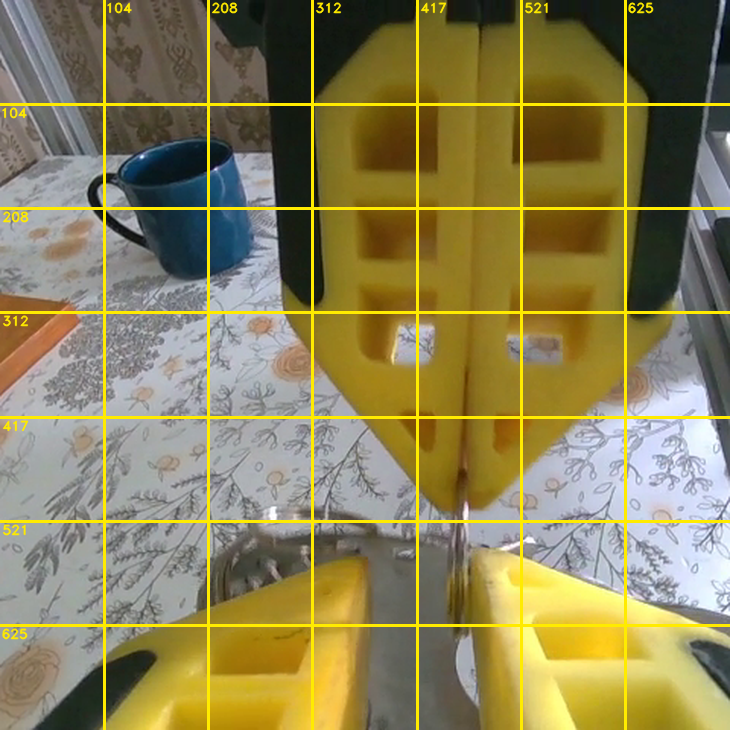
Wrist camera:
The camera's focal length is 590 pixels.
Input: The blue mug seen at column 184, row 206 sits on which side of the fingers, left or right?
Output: Left
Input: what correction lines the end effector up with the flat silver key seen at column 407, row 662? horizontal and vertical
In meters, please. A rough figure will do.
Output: 0.00 meters to the left and 0.15 meters down
